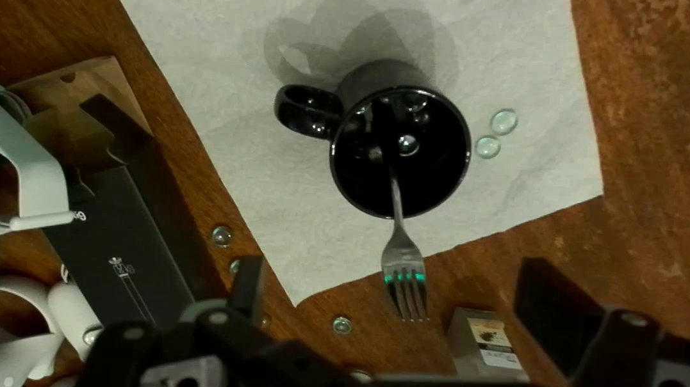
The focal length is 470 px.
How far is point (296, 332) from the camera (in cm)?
45.8
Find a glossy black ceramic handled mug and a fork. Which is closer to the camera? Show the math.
Glossy black ceramic handled mug: at (389, 123), depth ≈ 31.3 cm
Fork: at (403, 260), depth ≈ 27.2 cm
Depths: 27.2 < 31.3
Answer: fork
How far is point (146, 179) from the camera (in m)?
0.338
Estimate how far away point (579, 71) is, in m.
0.337
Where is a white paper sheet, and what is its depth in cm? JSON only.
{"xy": [243, 41], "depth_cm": 33.7}
